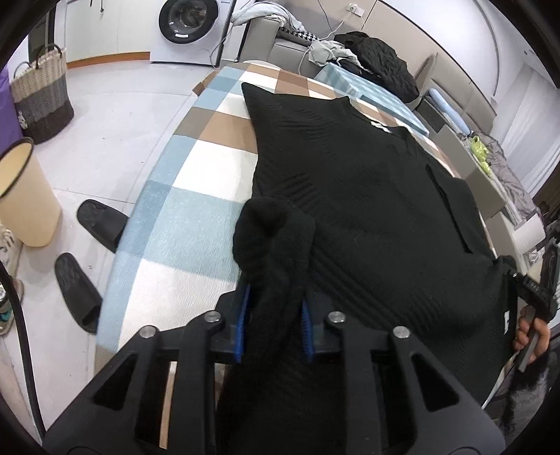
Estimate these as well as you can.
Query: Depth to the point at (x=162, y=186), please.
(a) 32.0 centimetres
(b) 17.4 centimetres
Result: b
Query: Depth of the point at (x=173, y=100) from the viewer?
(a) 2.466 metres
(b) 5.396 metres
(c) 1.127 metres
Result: c
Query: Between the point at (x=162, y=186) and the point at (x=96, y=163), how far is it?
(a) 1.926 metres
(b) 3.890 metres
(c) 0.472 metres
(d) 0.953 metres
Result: d
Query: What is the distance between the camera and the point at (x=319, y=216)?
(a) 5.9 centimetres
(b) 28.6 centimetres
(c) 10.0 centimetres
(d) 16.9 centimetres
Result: d
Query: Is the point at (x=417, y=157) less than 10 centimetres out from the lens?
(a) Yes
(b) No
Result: b
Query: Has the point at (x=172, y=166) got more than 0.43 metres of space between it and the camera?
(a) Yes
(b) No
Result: b
